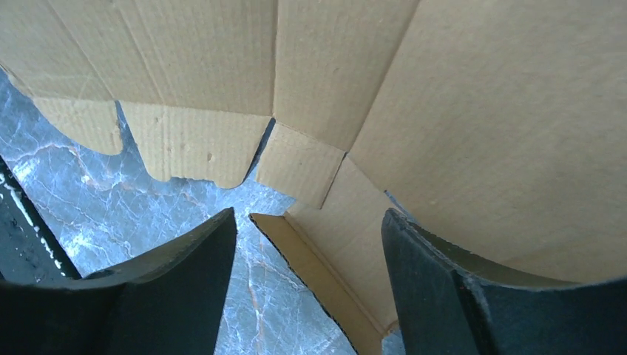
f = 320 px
Q: The box at pixel (445, 103), left or right of the fingertips, and how much? A rough figure will do. Say it as you would aloud.
A: Two inches to the right.
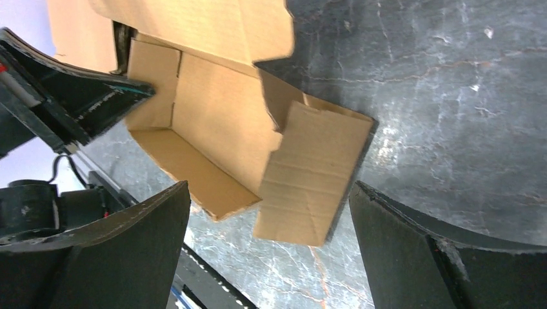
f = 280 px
Q: The box at pixel (240, 135), left or right of the fingertips, and how much? A rough figure will do. Say it as you would aloud.
A: One inch to the left.
